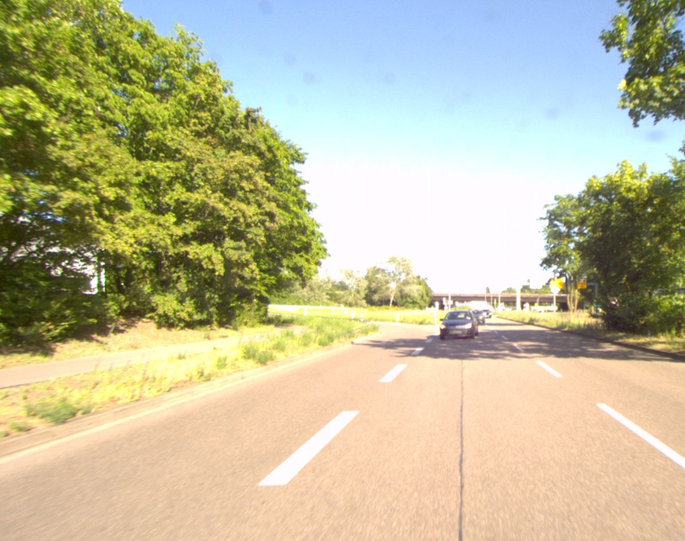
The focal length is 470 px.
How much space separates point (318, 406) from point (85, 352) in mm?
8578

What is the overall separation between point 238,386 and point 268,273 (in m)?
16.5

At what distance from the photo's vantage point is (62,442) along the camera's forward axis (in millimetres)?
6961

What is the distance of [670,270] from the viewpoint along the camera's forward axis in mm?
14744

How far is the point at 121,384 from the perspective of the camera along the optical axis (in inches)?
395

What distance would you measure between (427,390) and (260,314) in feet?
64.0

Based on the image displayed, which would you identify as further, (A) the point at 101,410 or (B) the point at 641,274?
(B) the point at 641,274

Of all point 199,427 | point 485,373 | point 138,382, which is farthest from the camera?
point 485,373

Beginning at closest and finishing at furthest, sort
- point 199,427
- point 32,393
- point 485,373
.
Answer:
1. point 199,427
2. point 32,393
3. point 485,373

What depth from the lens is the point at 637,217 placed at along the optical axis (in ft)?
57.1

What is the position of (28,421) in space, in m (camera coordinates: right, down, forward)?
(-3.87, 1.99, 7.14)

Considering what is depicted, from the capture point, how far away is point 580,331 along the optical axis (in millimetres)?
21781

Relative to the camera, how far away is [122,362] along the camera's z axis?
12.9 metres

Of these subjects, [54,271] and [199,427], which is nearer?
[199,427]

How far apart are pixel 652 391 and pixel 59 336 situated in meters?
14.3

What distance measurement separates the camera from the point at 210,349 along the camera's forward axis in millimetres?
16415

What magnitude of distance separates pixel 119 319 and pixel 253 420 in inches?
399

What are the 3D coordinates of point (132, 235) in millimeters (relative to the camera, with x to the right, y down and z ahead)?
(-5669, -918, 15637)

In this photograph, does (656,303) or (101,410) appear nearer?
(101,410)

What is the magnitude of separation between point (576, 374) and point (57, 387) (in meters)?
10.0

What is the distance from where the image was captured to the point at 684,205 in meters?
14.5

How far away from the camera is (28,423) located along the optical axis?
713cm

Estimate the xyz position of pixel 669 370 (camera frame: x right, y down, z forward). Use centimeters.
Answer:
(775, 232, 947)
